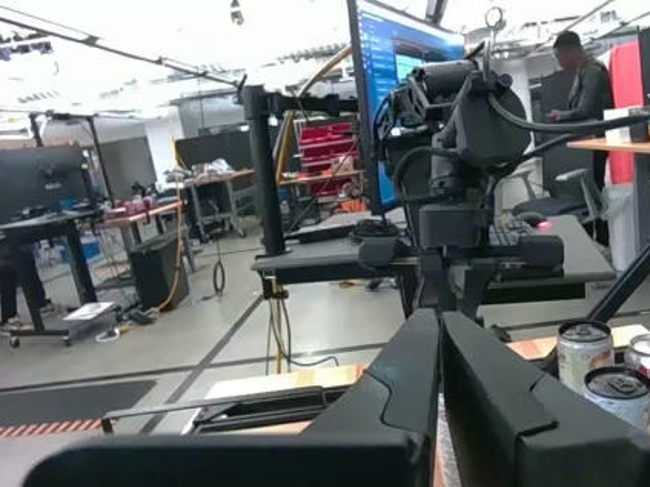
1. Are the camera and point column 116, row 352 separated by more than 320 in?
No
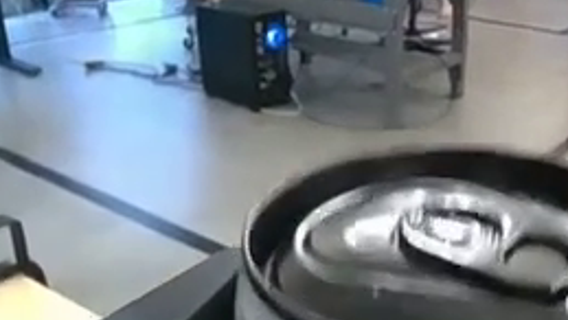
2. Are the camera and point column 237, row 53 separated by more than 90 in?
Yes
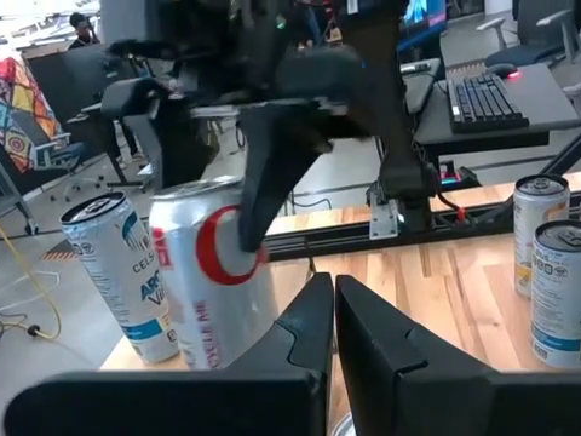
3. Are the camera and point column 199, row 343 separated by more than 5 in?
Yes
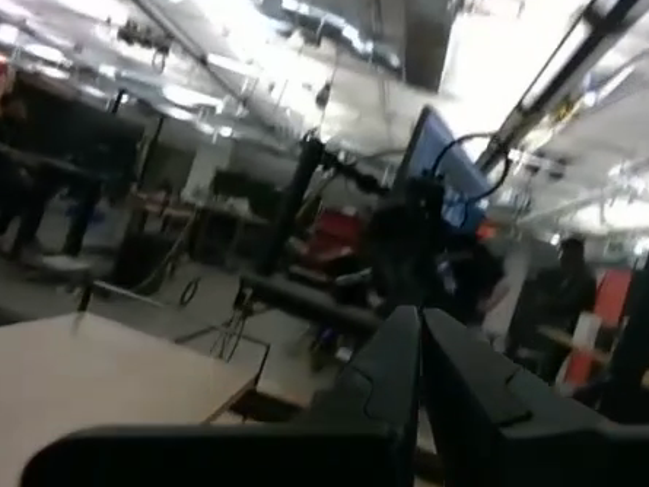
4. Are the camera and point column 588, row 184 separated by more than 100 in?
Yes
